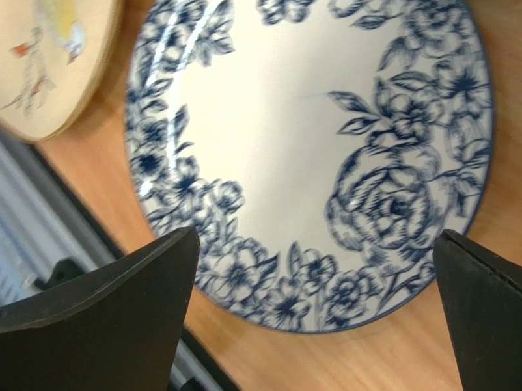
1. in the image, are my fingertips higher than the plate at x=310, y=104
no
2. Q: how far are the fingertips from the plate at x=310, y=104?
9.6 cm
